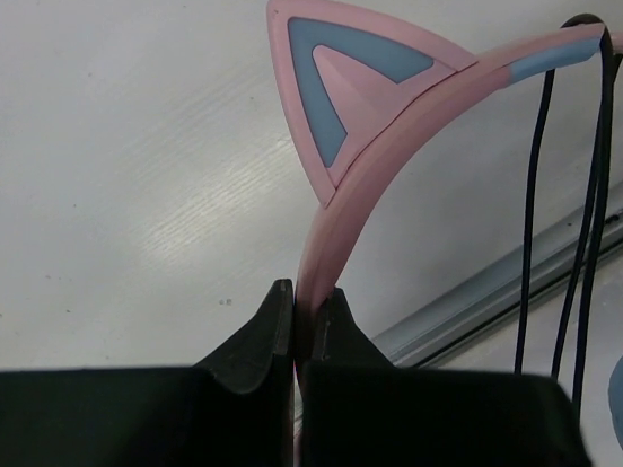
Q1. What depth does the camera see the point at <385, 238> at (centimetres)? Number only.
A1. 31.0

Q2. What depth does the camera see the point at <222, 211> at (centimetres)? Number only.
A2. 31.5

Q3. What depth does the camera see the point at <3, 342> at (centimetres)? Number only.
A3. 34.4

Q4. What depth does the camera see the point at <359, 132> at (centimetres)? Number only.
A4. 11.4

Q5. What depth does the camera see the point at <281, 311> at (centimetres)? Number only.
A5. 11.4

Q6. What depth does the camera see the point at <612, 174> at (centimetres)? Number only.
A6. 29.2

